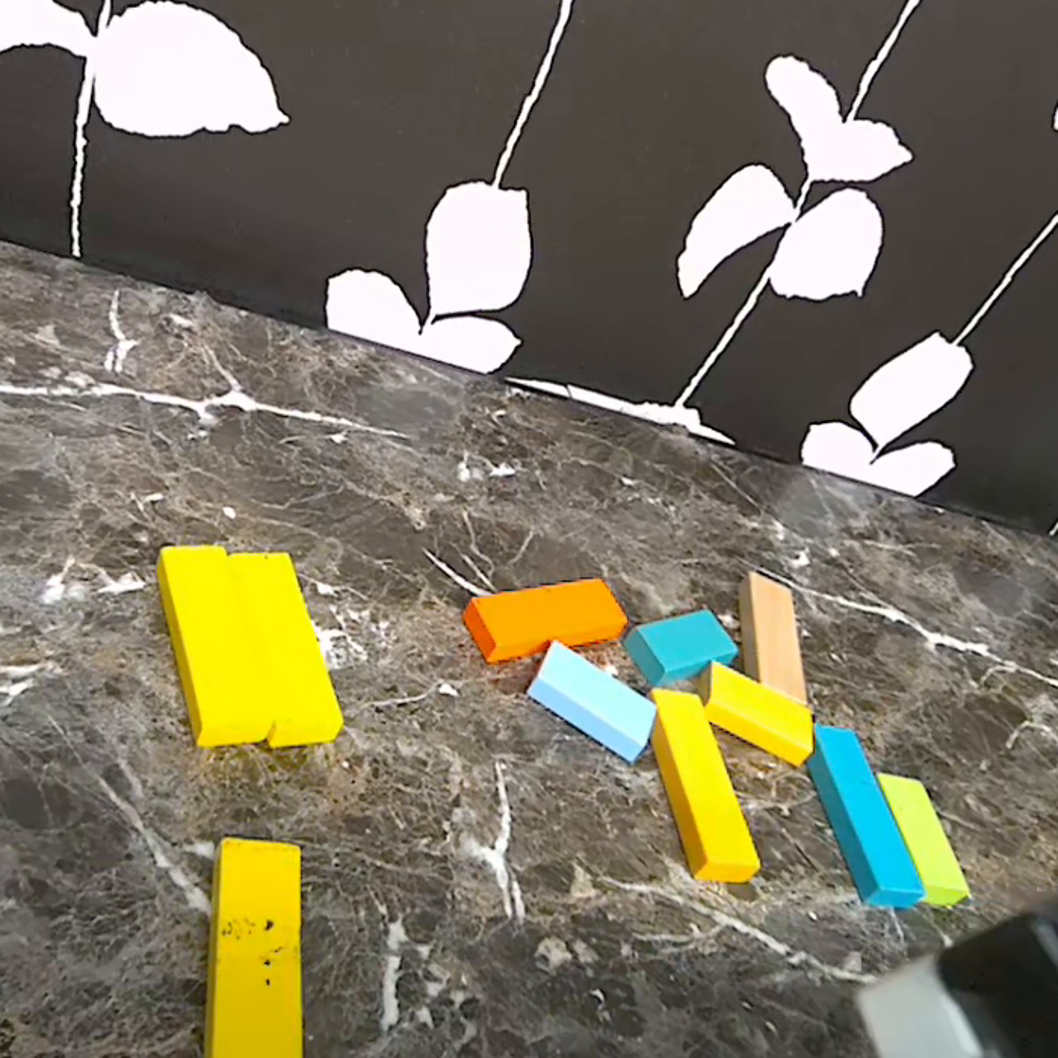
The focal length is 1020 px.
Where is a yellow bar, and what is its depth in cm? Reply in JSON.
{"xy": [711, 819], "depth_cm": 47.1}
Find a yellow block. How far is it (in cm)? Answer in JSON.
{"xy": [257, 877], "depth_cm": 36.4}
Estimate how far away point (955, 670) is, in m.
0.665
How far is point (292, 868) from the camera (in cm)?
37.2
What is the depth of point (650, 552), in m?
0.619
